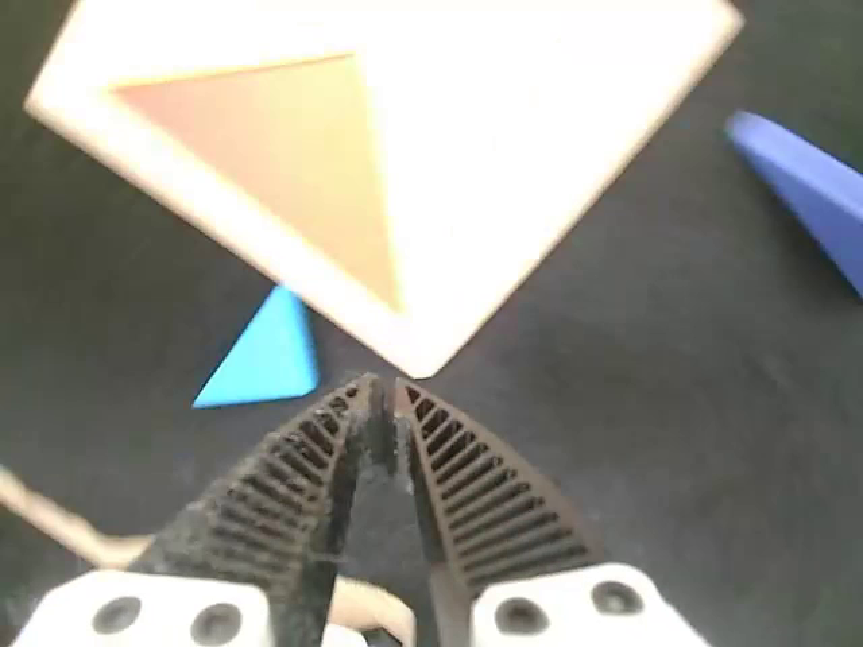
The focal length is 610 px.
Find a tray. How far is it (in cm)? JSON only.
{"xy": [540, 150], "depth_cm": 16.4}
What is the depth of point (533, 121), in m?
0.162
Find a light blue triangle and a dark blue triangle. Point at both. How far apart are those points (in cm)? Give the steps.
Light blue triangle: pixel (263, 356), depth ~ 17.6 cm
Dark blue triangle: pixel (809, 167), depth ~ 15.8 cm
Difference across the image ~ 15.4 cm
Depth difference = 17.6 - 15.8 = 1.8 cm
Total distance = sqrt(difference across the image**2 + depth difference**2) = sqrt(15.4**2 + 1.8**2) = 15.5 cm
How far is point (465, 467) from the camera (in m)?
0.104
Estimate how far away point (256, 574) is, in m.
0.080
